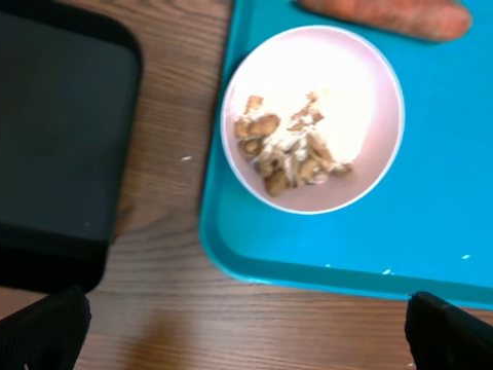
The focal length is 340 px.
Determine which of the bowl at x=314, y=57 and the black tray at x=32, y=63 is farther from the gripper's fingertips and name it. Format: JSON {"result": "black tray"}
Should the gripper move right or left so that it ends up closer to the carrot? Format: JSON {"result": "right"}
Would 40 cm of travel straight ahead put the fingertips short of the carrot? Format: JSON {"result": false}
